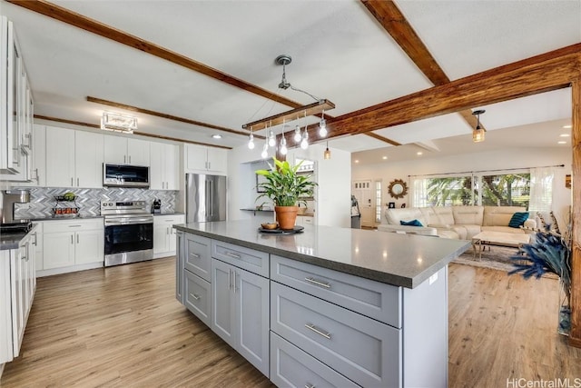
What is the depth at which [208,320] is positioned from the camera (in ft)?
7.12

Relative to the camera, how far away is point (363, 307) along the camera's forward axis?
3.68 feet

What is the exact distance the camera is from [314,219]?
5328mm

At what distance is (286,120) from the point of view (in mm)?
2467

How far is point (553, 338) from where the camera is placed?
2.14 meters

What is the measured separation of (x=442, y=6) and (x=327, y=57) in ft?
2.71

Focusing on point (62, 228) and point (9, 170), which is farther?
point (62, 228)

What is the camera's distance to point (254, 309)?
1.69 m

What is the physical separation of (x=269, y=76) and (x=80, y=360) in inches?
107

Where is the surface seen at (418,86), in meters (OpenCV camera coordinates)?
(1.32, -1.10, 2.72)

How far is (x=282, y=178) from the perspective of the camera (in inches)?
86.0

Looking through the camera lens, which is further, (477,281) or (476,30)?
(477,281)

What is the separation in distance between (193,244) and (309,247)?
1.33m

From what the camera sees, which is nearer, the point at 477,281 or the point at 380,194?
the point at 477,281

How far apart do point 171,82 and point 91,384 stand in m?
2.47

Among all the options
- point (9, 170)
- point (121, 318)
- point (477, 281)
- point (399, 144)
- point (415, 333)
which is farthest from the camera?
point (399, 144)

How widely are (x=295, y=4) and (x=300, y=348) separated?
1939 millimetres

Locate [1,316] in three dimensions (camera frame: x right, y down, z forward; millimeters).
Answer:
(-1841, 781, 1678)

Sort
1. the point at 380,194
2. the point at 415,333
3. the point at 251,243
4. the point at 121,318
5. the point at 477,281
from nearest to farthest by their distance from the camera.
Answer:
the point at 415,333, the point at 251,243, the point at 121,318, the point at 477,281, the point at 380,194

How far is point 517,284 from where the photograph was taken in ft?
11.3

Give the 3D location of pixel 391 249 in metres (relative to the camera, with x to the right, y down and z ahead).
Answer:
(0.57, 0.31, 1.49)

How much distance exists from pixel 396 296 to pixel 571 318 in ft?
7.01

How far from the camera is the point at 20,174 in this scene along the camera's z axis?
2326 millimetres
